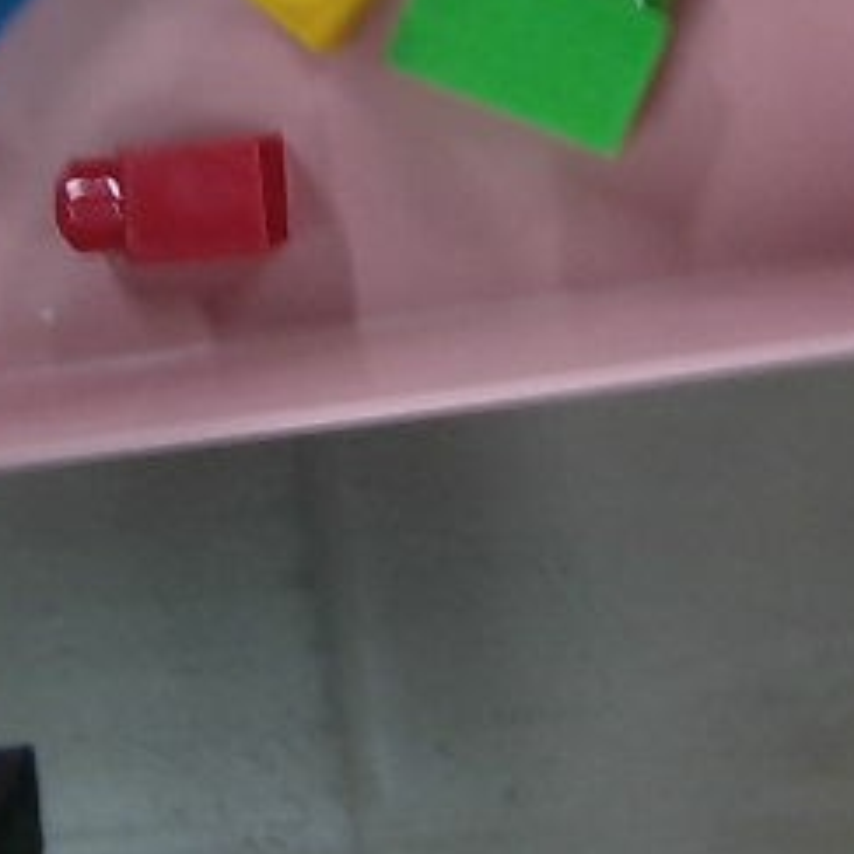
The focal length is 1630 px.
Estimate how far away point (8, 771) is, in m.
0.143
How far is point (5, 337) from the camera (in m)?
0.451
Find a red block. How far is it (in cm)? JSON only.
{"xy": [201, 201], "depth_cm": 41.4}
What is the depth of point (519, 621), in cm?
43.9
